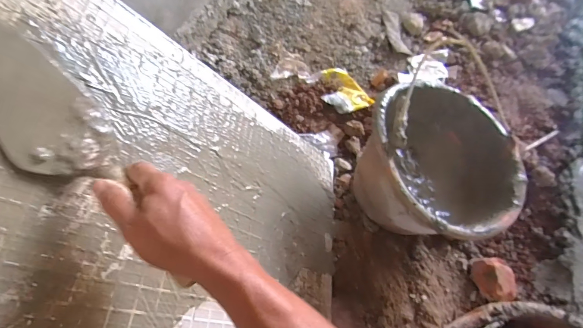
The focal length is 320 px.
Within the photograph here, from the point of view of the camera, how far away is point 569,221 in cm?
72.2

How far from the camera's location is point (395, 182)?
0.506m

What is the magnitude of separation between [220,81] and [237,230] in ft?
0.765

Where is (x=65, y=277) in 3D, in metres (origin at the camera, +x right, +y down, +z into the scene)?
(-0.207, 0.104, 0.283)

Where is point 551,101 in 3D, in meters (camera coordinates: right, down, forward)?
(0.702, -0.167, 0.926)

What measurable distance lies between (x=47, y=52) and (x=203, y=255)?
0.267 m

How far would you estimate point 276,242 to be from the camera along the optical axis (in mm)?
517

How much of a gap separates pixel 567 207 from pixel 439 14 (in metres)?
0.668

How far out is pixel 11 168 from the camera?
271 mm

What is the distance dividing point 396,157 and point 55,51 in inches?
20.96

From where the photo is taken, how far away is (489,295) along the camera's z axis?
0.635 metres

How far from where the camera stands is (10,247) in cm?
25.7

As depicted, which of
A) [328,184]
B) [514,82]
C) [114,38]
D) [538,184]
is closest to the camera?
[114,38]

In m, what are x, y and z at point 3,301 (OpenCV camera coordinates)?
(-0.232, 0.111, 0.246)

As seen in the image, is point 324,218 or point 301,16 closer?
point 324,218

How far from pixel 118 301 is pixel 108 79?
242mm

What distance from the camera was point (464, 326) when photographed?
0.440 meters

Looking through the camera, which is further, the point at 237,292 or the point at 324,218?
the point at 324,218

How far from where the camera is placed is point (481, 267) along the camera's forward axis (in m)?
0.654

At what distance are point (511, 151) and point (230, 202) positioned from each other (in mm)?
483

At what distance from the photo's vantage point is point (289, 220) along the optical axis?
21.92 inches

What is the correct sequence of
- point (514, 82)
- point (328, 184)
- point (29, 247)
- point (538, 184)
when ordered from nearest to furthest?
1. point (29, 247)
2. point (328, 184)
3. point (538, 184)
4. point (514, 82)

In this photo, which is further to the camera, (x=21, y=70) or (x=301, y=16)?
(x=301, y=16)
